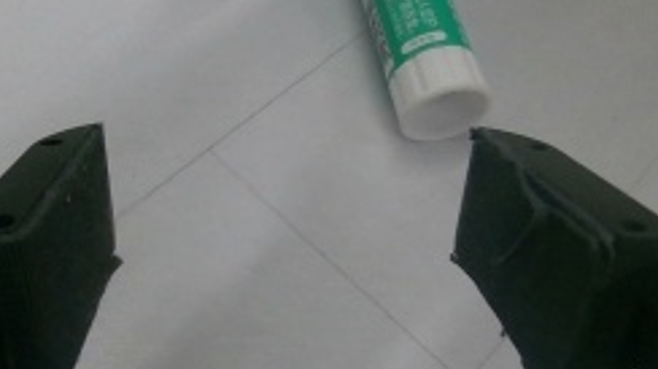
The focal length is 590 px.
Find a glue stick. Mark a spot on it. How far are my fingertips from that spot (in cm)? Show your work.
Where the fingertips would meet: pixel (274, 198), depth ≈ 10.8 cm
Glue stick: pixel (440, 98), depth ≈ 15.5 cm
Forward = object depth − fingertip depth = 15.5 − 10.8 = 4.7 cm
Right of the fingertips ≈ 4.6 cm
Down from the fingertips ≈ -2.9 cm
Distance = √(forward² + right² + down²) = √(4.7² + 4.6² + (-2.9)²) = 7.2 cm
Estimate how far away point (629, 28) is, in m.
0.196
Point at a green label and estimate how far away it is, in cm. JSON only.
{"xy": [413, 17], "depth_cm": 16.4}
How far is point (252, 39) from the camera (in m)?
0.190
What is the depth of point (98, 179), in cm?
10.5
